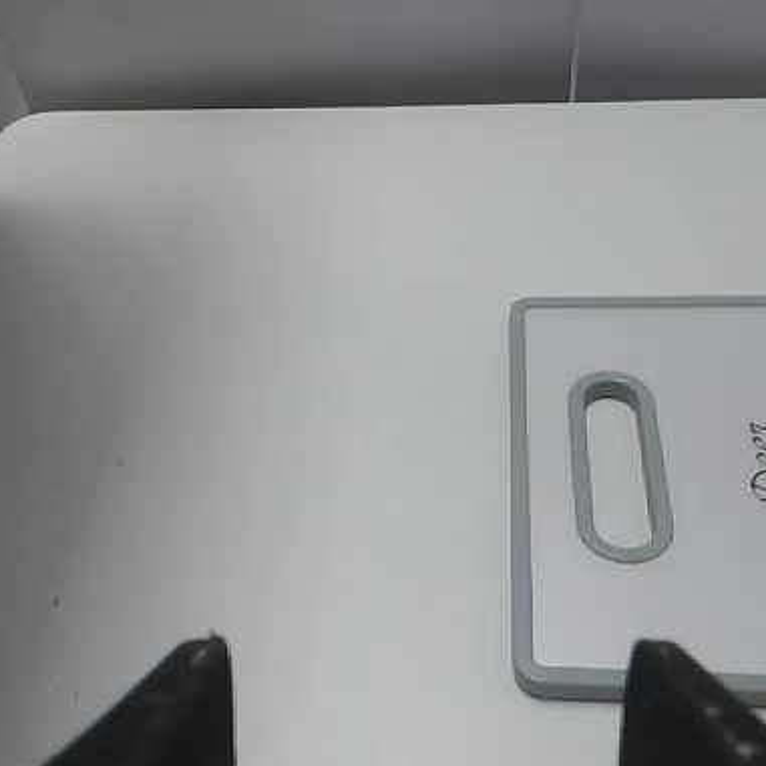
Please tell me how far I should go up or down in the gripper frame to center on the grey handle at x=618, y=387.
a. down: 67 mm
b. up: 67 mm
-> a.
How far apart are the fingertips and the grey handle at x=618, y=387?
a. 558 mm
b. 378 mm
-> b.
